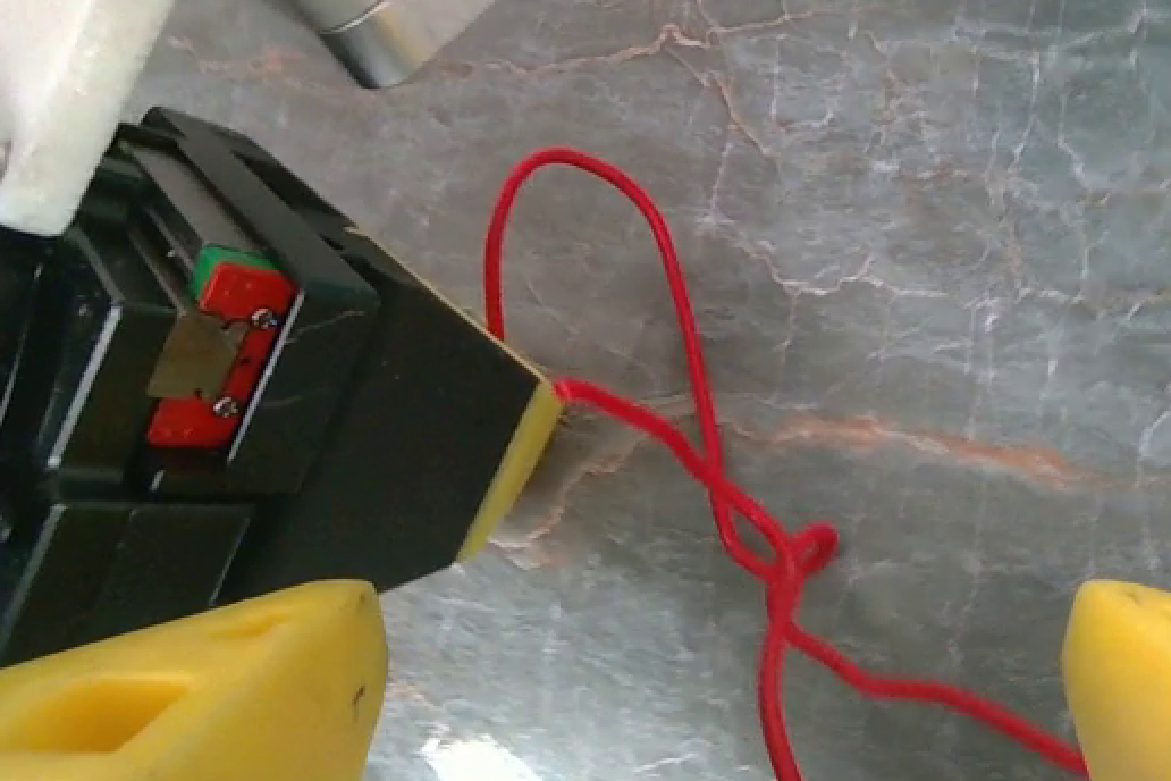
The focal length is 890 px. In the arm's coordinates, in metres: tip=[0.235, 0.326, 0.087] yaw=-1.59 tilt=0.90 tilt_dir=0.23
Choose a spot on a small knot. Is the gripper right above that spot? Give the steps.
Small knot: at (777, 552)
Where the gripper would land: (848, 644)
Offset right in the picture ≈ -0.012 m
Offset up in the picture ≈ 0.016 m
Picture right, in the arm's axes = (cos(yaw), sin(yaw)) = (cos(-1.59), sin(-1.59)) = (-0.019, -1.000)
Picture up, in the arm's axes = (-sin(yaw), cos(yaw)) = (1.000, -0.019)
Move = offset right × picture right + offset up × picture up = -0.012 × (-0.019, -1.000) + 0.016 × (1.000, -0.019) = (0.016, 0.012) m
Goal = tip + move = (0.235, 0.326) + (0.016, 0.012) = (0.251, 0.338) m
Length of the move = √(0.016² + 0.012²) = 0.02000 m
Lined up (within 0.02 m)? 0.02000 ≥ 0.02, so no
